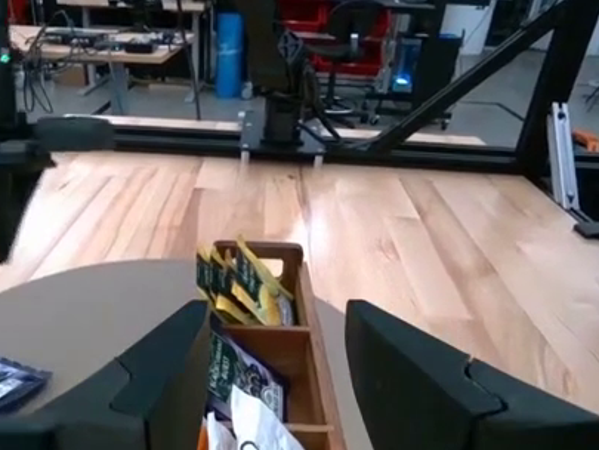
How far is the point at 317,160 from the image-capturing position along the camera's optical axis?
2.310 feet

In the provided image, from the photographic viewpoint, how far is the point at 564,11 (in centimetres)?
64.5

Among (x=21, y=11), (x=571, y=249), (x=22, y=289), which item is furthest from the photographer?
(x=21, y=11)

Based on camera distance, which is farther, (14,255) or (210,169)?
(210,169)

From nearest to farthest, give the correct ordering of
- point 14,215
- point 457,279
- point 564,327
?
point 14,215 < point 564,327 < point 457,279

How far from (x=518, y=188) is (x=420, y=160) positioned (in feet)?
0.438

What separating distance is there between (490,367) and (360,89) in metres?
3.787

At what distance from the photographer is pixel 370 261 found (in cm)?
48.7

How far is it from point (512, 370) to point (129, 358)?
0.357 meters

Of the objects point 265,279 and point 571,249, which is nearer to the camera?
point 265,279

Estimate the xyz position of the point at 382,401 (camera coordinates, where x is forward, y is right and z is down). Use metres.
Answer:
(0.086, 0.014, 0.031)

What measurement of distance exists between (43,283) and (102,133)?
17.3cm

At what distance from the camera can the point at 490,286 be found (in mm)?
469

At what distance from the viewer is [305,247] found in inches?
19.59

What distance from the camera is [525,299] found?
0.455 metres

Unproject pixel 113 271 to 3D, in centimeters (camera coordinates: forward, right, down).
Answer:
(42.0, -17.1, 4.3)

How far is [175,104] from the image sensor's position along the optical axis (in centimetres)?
336.7

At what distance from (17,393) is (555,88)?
0.721 meters

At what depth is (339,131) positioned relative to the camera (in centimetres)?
80.1

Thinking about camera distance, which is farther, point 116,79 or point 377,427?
point 116,79

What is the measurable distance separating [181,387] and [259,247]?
0.292 meters

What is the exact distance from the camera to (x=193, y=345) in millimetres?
81

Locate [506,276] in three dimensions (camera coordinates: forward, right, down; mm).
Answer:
(489, 197, 50)
